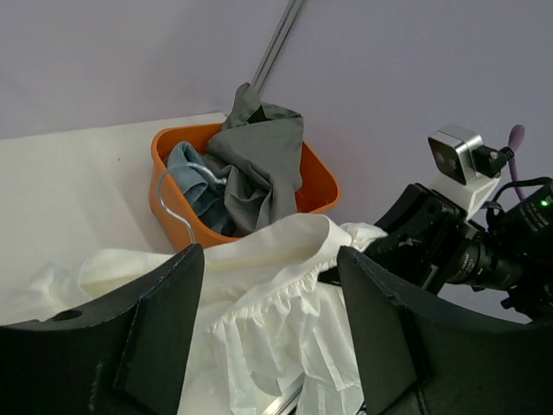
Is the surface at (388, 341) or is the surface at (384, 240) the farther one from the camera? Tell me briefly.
The surface at (384, 240) is deeper.
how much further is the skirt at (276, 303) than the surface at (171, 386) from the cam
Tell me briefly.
It's 187 mm farther away.
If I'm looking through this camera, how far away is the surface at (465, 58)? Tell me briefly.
It's 651 mm away.
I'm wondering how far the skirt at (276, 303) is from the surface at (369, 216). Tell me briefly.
Somewhere around 669 mm.
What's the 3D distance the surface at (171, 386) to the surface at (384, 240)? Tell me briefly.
Roughly 232 mm in a straight line.
